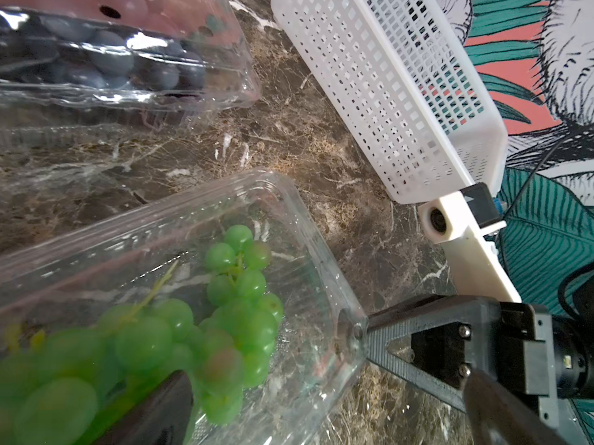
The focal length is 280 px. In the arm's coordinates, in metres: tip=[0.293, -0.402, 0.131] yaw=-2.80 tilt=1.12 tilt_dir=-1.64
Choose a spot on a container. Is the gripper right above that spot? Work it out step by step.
Container: pixel (49, 287)
Where the gripper would land: (256, 385)
Offset right in the picture ~ -0.088 m
Offset up in the picture ~ 0.041 m
Picture right, in the arm's axes = (cos(yaw), sin(yaw)) = (cos(-2.80), sin(-2.80)) = (-0.942, -0.335)
Picture up, in the arm's axes = (-sin(yaw), cos(yaw)) = (0.335, -0.942)
Move = offset right * picture right + offset up * picture up = -0.088 * (-0.942, -0.335) + 0.041 * (0.335, -0.942) = (0.097, -0.009) m
Target = tip + move = (0.293, -0.402) + (0.097, -0.009) = (0.390, -0.411) m
Distance to move = sqrt(0.097**2 + (-0.009)**2) = 0.097 m
Lined up (within 0.02 m)? 0.097 >= 0.02, so no
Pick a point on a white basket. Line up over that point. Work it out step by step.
White basket: pixel (372, 36)
Where the gripper would land: (256, 385)
Offset right in the picture ~ 0.054 m
Offset up in the picture ~ 0.257 m
Picture right, in the arm's axes = (cos(yaw), sin(yaw)) = (cos(-2.80), sin(-2.80)) = (-0.942, -0.335)
Picture up, in the arm's axes = (-sin(yaw), cos(yaw)) = (0.335, -0.942)
Move = offset right * picture right + offset up * picture up = 0.054 * (-0.942, -0.335) + 0.257 * (0.335, -0.942) = (0.035, -0.260) m
Target = tip + move = (0.293, -0.402) + (0.035, -0.260) = (0.328, -0.662) m
Distance to move = sqrt(0.035**2 + (-0.260)**2) = 0.262 m
Lined up before moving (within 0.02 m)? 0.262 >= 0.02, so no
